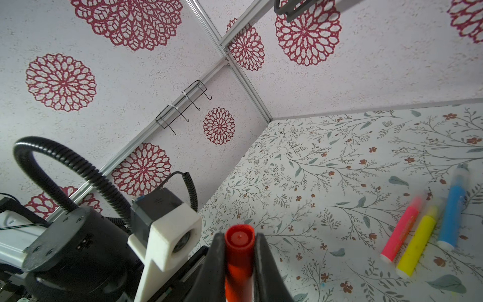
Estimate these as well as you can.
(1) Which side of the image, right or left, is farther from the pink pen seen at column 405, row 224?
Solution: left
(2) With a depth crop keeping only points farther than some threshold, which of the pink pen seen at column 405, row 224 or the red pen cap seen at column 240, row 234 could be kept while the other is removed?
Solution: the pink pen
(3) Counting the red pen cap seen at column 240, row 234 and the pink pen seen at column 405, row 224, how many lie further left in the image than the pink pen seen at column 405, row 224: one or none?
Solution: one
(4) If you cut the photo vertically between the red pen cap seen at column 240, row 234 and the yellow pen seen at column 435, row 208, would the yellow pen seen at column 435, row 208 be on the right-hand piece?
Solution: yes
